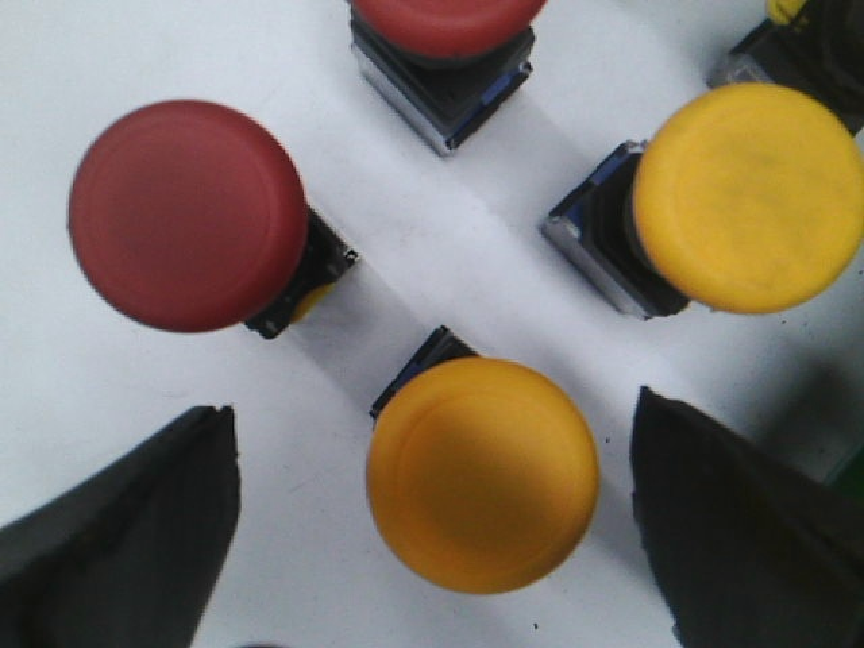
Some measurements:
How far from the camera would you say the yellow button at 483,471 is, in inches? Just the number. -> 4.2
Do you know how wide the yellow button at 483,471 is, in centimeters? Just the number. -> 3.8
